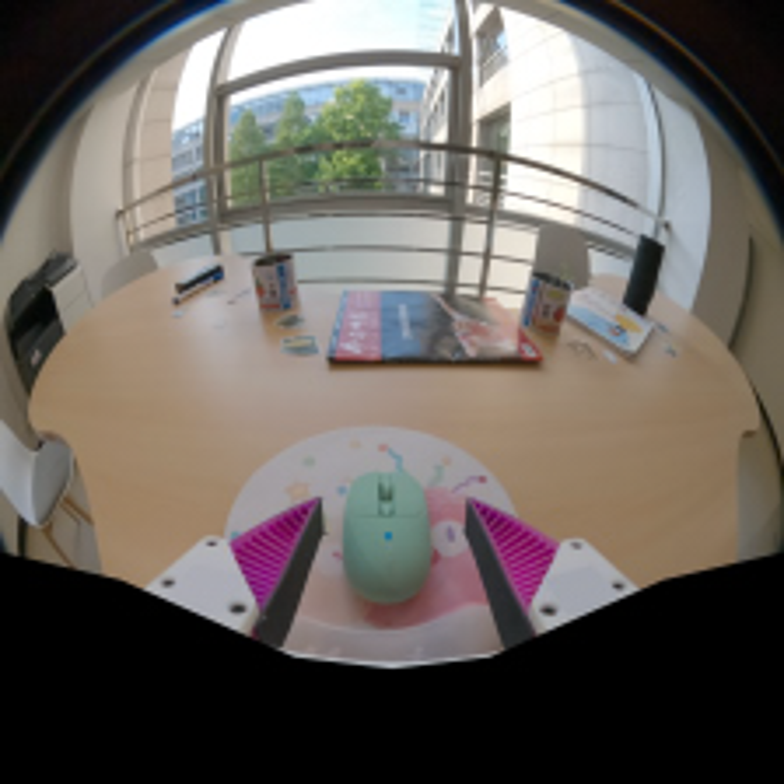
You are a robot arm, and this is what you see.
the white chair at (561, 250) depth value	118cm
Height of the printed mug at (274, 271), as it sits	8cm
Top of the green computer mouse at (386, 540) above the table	4cm
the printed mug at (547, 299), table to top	8cm
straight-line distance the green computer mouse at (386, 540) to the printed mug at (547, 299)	41cm
